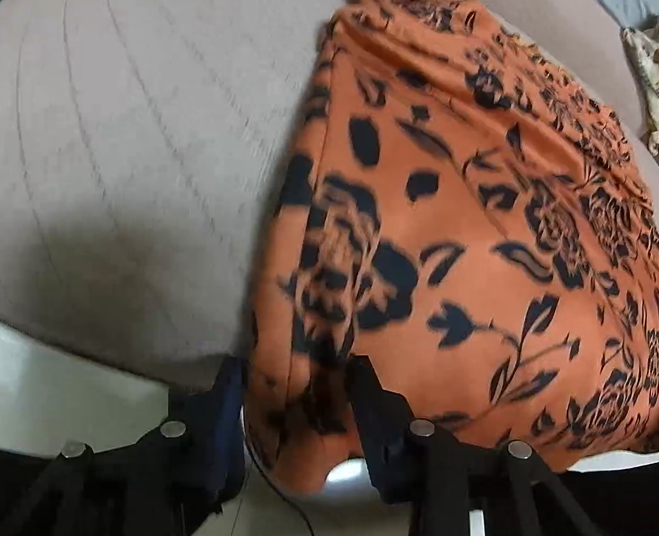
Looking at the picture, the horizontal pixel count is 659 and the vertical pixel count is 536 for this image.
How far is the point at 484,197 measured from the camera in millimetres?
147

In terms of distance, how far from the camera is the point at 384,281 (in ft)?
0.409

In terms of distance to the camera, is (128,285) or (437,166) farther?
(437,166)

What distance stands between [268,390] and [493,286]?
103 mm

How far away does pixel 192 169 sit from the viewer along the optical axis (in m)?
0.125

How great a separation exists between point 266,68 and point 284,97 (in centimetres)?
2.7

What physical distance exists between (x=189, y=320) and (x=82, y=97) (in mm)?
130

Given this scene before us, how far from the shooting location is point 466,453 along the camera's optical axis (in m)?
0.068

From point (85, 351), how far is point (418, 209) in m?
0.138

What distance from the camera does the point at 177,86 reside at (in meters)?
0.136

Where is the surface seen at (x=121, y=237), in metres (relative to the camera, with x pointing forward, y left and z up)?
(0.110, 0.078, 0.012)

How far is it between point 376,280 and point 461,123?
0.112 metres

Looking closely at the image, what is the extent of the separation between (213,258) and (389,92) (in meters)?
0.121

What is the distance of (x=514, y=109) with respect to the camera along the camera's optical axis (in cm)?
18.5

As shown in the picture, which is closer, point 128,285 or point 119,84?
point 128,285

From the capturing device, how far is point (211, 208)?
123 millimetres

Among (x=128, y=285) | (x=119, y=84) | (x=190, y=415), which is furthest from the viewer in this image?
(x=119, y=84)

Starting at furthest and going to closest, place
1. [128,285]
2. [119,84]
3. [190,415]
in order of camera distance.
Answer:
[119,84], [128,285], [190,415]

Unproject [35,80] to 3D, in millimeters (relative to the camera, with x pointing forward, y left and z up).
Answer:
(115, 165, 113)

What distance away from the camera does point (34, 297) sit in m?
0.091

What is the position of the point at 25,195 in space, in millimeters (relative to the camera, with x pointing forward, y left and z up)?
(99, 131, 34)

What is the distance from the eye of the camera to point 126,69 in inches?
5.22

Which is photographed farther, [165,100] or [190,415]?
[165,100]
